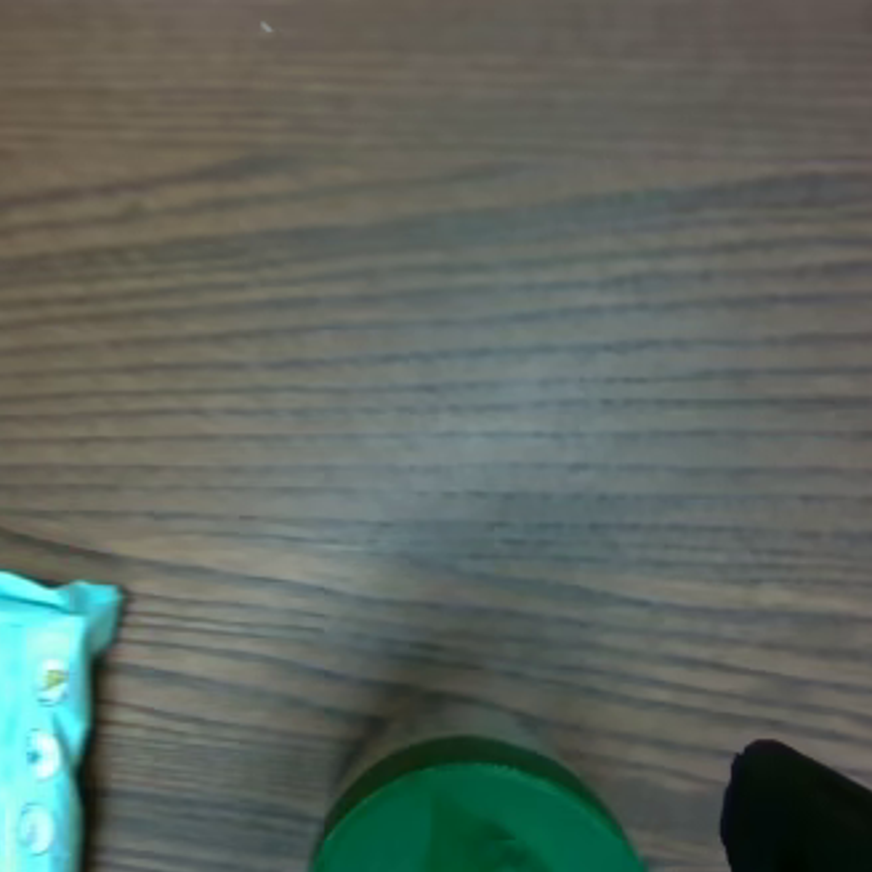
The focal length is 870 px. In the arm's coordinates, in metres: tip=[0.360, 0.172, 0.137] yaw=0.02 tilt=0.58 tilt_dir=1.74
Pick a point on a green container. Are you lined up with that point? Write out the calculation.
Green container: pixel (474, 854)
Where the gripper would land: (370, 666)
Error right in the image ≈ 0.021 m
Error up in the image ≈ -0.022 m
Image right, in the arm's axes = (cos(yaw), sin(yaw)) = (cos(0.02), sin(0.02)) = (1.000, 0.020)
Image up, in the arm's axes = (-sin(yaw), cos(yaw)) = (-0.020, 1.000)
Move = error right × image right + error up × image up = 0.021 × (1.000, 0.020) + (-0.022) × (-0.020, 1.000) = (0.021, -0.022) m
New position = tip + move = (0.360, 0.172) + (0.021, -0.022) = (0.381, 0.150) m
Distance to move = √(0.021² + (-0.022)²) = 0.030 m
Lined up (within 0.02 m)? 0.030 ≥ 0.02, so no
